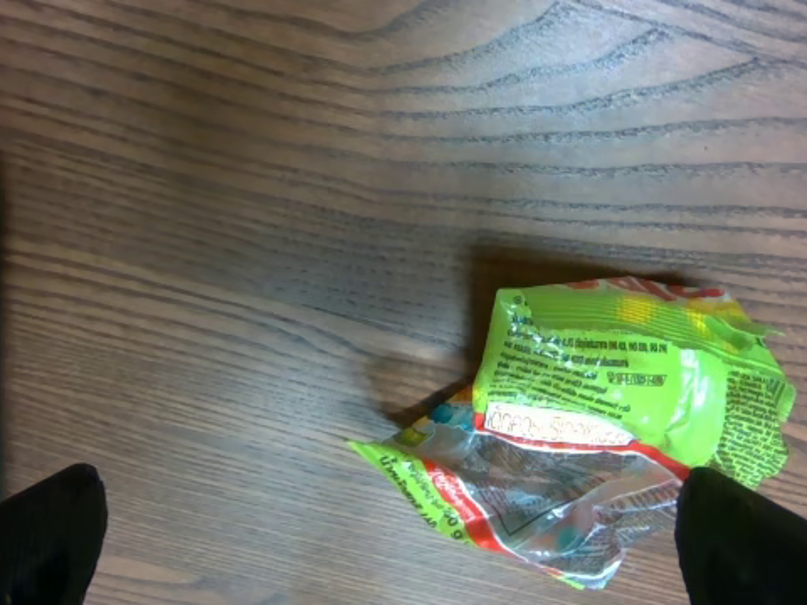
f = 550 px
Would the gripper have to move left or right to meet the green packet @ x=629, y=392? Right, I think.
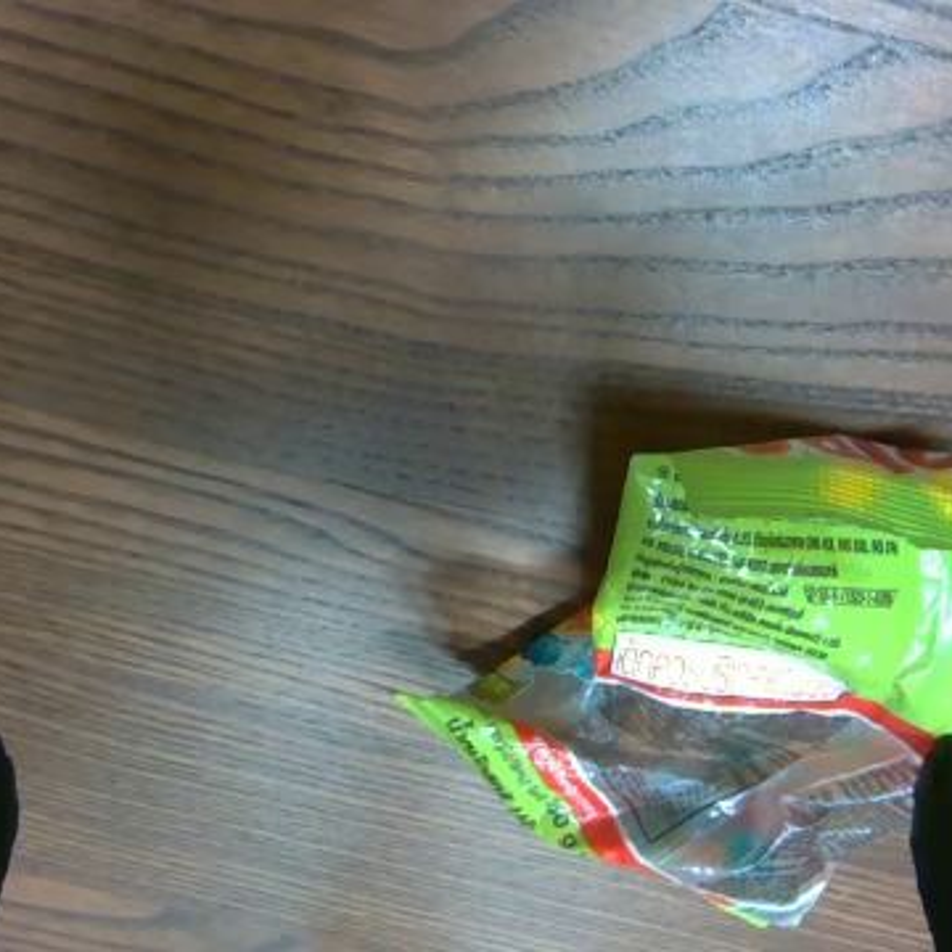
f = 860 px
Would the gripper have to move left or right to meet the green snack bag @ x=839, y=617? Right, I think.
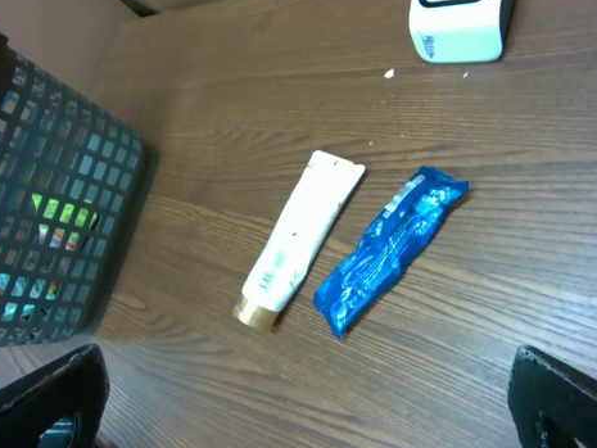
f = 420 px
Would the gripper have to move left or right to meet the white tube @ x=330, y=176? Right, I think.
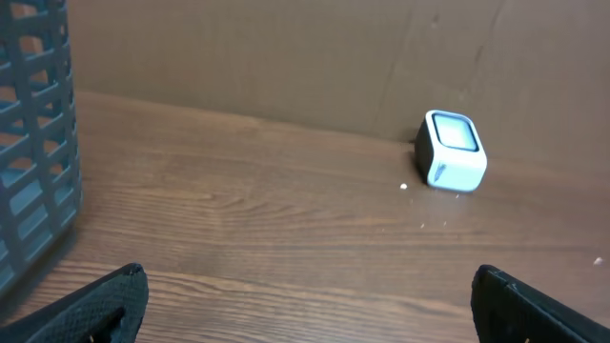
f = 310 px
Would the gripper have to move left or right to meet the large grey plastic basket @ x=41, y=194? Left, I think.
